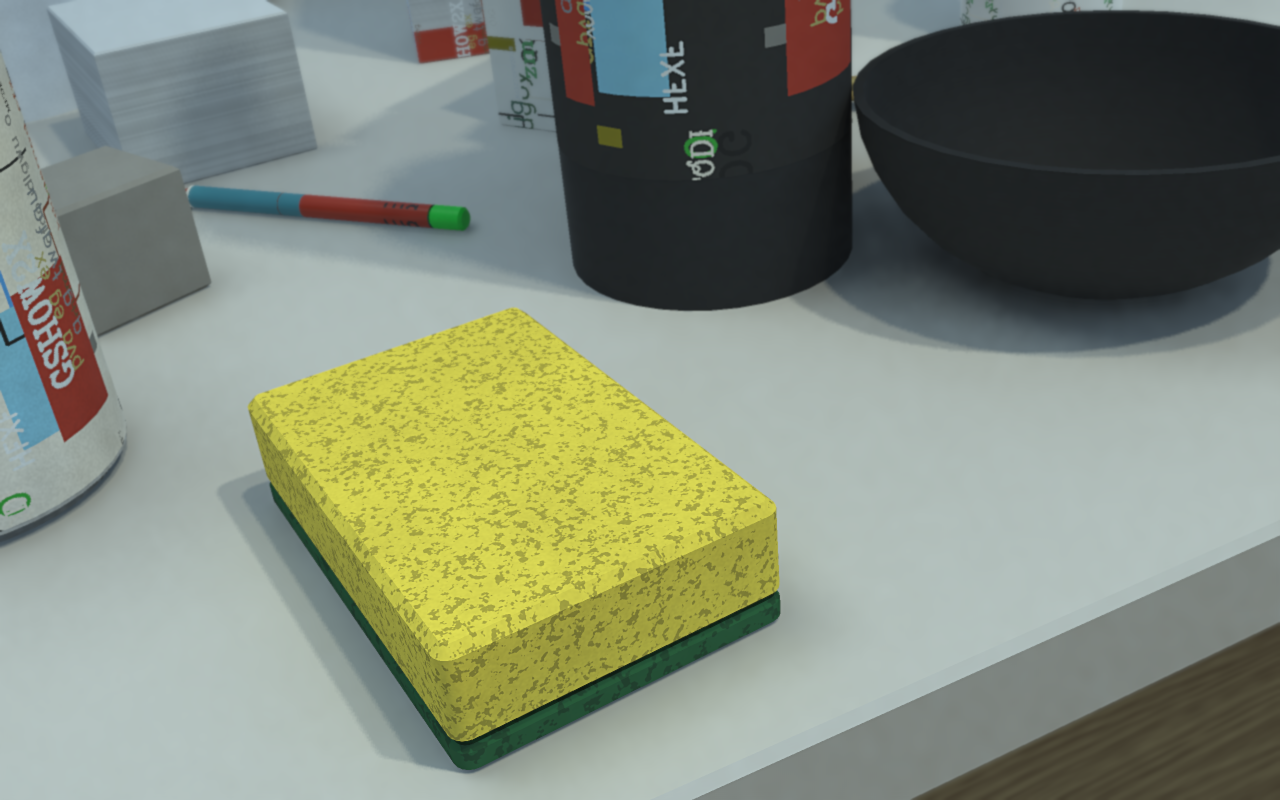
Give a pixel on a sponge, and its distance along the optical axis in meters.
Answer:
(514,528), 0.247 meters

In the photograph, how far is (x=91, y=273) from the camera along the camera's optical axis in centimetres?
39.0

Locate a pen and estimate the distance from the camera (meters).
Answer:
[330,207], 0.457 meters

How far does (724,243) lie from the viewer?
36.7 cm

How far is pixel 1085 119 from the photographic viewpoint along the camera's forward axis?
423 millimetres

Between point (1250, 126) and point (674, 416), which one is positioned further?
point (1250, 126)

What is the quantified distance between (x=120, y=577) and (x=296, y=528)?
4.0 centimetres

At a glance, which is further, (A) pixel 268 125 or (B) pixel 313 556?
(A) pixel 268 125

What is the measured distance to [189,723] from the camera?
251mm

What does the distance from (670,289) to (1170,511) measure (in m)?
0.152

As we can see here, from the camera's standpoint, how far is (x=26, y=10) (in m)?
0.578

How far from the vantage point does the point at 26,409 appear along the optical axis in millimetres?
299

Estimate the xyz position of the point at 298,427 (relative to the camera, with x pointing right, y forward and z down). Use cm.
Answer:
(-7.4, 28.6, 0.6)

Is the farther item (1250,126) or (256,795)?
(1250,126)

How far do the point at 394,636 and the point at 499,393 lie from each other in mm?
68

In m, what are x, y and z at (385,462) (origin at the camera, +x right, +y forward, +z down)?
(-0.052, 0.271, 0.013)

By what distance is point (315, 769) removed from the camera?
0.780 ft

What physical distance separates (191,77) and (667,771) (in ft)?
1.195

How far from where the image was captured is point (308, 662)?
0.862ft
